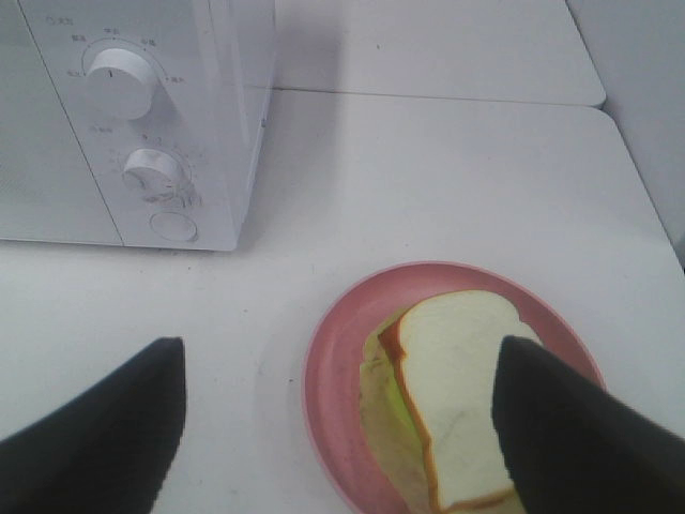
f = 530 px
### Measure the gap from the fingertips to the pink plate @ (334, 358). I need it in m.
about 0.289 m

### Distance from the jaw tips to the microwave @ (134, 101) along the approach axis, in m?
about 0.216 m

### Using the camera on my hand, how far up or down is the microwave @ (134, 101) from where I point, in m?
0.035 m up

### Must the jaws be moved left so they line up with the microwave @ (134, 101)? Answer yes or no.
yes

